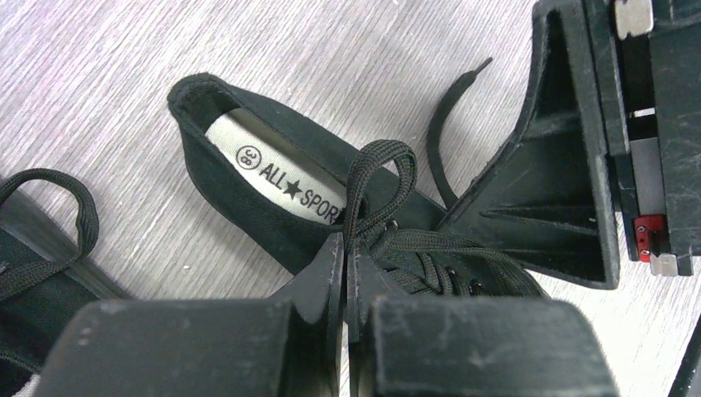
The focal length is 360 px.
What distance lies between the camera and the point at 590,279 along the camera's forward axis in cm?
13.2

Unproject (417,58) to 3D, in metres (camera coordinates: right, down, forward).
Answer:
(0.044, -0.091, 0.231)

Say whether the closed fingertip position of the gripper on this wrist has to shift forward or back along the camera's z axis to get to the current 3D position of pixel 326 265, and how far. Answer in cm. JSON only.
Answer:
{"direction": "back", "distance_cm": 4.2}

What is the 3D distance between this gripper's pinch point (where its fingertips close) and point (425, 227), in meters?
0.05

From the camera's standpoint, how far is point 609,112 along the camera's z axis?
0.330 ft

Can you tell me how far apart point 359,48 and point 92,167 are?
17.0cm

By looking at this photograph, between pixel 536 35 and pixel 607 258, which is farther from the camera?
pixel 607 258

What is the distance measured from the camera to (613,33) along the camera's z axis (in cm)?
9.3

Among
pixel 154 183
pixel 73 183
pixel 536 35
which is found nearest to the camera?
pixel 536 35

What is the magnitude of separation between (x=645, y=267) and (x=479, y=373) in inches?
11.28

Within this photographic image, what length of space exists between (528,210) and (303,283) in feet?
0.33

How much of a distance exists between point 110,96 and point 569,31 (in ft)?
0.73

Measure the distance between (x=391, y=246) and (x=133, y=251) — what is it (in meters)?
0.14

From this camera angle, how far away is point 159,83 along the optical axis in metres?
0.20

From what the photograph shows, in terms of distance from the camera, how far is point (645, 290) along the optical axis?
23.9 cm

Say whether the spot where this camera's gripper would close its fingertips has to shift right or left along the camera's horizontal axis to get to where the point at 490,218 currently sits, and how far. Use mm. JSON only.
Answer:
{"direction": "right", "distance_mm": 64}

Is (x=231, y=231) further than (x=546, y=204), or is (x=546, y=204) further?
(x=231, y=231)

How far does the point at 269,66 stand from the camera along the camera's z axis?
0.22 meters

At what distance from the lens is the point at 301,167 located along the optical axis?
173 mm

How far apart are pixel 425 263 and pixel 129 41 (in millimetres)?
206

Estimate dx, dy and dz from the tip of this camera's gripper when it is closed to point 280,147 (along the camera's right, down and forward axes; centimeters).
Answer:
(-3.0, -4.3, 2.1)

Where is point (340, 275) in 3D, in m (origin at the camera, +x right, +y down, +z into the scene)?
(-0.003, 0.022, 0.103)

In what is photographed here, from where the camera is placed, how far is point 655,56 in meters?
0.09

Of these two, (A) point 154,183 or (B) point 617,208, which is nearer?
(B) point 617,208

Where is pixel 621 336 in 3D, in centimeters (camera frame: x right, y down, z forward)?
(17.8, 9.0, 23.2)

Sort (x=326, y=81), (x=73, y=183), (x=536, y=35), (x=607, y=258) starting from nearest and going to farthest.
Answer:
(x=536, y=35)
(x=607, y=258)
(x=73, y=183)
(x=326, y=81)

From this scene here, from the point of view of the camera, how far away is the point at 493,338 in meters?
0.03
